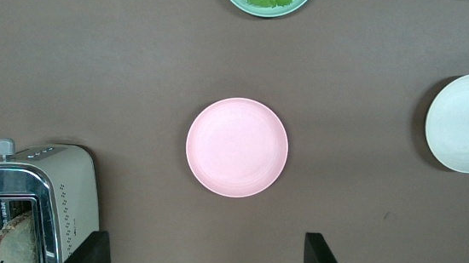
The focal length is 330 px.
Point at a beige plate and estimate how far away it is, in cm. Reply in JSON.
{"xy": [464, 122], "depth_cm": 65.5}
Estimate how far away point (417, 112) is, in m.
0.660
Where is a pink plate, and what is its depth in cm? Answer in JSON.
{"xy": [236, 147], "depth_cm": 66.5}
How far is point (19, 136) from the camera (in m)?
0.663
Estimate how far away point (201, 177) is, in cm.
66.1
